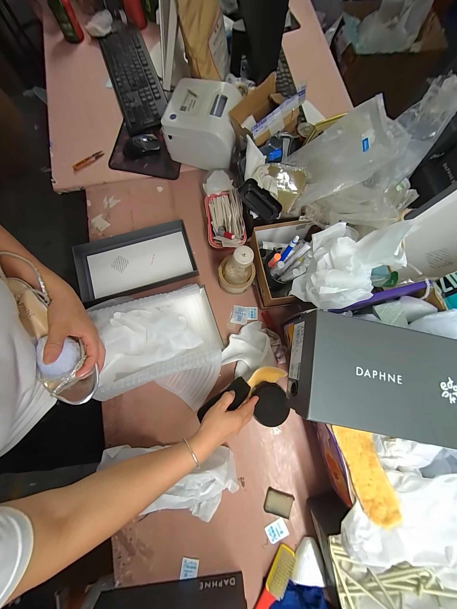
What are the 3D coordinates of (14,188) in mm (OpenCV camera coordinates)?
(-1360, -735, 1334)

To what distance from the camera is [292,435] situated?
508mm

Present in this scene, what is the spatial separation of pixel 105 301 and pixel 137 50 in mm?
807

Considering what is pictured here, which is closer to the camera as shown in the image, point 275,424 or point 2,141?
point 275,424

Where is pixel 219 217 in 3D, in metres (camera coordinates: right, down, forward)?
(-0.025, -0.237, 0.572)

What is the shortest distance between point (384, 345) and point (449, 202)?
1.189ft

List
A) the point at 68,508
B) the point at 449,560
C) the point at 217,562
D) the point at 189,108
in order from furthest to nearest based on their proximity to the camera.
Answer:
the point at 189,108, the point at 217,562, the point at 449,560, the point at 68,508

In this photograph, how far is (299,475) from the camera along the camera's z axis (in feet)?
1.62

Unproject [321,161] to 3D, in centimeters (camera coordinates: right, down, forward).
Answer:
(21.1, -32.6, 48.0)

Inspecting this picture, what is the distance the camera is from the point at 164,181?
25.14 inches

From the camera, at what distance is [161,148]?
2.112 ft

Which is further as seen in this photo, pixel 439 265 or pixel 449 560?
pixel 439 265

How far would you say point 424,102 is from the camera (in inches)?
15.93

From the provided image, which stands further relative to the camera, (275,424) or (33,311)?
(275,424)

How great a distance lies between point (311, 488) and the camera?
19.25 inches

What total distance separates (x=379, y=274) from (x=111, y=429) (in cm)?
74.6

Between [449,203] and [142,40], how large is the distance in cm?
97.8

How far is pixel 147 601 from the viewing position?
0.41 metres

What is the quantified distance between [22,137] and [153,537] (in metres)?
2.02

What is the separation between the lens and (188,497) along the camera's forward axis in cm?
39.3

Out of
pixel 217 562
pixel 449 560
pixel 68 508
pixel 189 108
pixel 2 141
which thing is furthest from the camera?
pixel 2 141

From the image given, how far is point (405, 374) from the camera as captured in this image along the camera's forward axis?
1.030 ft

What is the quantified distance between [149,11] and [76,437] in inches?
50.27
